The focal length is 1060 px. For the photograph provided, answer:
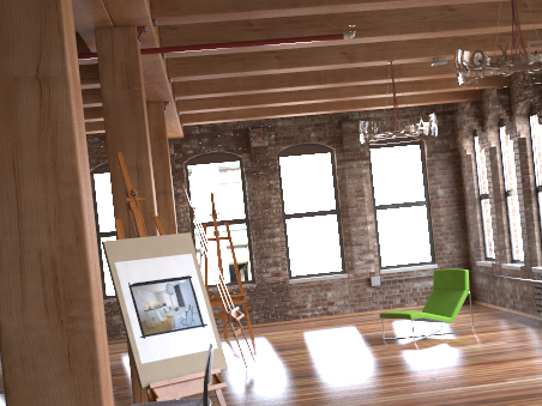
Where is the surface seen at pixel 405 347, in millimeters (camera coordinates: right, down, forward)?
(1563, 1683, 12192)

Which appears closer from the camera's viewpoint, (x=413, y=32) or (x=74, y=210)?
(x=74, y=210)

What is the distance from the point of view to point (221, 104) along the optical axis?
13.6 meters

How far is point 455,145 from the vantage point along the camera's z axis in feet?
56.4

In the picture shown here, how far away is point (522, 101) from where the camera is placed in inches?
527

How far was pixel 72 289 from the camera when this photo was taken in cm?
332

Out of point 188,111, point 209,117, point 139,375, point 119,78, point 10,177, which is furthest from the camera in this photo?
point 209,117

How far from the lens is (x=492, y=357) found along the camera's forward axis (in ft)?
34.9

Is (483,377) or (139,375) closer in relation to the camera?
(139,375)

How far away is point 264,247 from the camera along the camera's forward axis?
17001 mm

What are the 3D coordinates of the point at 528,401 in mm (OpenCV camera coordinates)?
(1988, 1541, 8046)

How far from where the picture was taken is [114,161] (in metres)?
7.72

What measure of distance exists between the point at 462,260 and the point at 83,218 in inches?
565

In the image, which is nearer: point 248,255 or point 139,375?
point 139,375

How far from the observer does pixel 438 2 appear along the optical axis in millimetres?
8071

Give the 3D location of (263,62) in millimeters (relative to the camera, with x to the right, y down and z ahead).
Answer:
(-71, -1403, 10745)

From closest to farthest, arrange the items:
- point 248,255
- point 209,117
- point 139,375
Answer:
point 139,375 → point 209,117 → point 248,255

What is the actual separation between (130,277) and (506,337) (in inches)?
259

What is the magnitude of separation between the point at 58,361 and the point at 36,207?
0.47m

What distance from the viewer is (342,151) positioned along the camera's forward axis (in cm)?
1708

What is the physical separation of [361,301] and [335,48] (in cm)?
707

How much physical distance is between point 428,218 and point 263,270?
2.85 metres

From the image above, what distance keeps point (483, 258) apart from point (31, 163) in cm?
1400
